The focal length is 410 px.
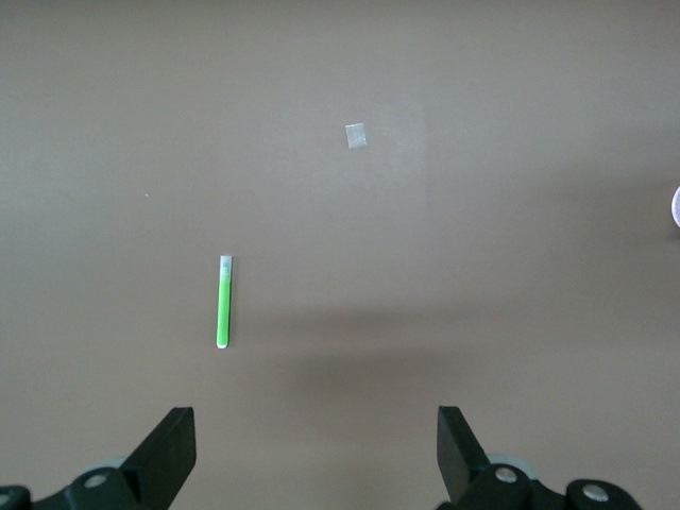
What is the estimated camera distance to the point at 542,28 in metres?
0.523

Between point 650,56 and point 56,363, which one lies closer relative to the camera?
point 650,56

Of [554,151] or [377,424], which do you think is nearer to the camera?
[554,151]

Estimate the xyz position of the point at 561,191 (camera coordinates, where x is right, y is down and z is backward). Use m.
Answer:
(0.289, -0.090, -0.542)

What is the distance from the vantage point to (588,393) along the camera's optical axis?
22.34 inches

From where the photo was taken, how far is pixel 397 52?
1.762 ft

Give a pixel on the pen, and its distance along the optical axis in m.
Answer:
(224, 303), 0.580 m

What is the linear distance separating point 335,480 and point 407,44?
2.033ft

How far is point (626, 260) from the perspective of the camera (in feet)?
1.791

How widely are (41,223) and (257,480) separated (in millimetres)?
492

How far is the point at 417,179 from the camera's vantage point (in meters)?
0.553

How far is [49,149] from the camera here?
0.579 meters

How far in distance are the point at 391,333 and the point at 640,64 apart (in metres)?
0.472

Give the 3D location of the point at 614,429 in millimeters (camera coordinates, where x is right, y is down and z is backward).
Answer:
(379, 238, -570)

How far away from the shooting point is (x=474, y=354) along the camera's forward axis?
572 millimetres

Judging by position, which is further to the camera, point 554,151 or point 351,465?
point 351,465

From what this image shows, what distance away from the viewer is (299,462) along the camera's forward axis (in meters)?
0.605

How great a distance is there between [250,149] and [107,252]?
256mm
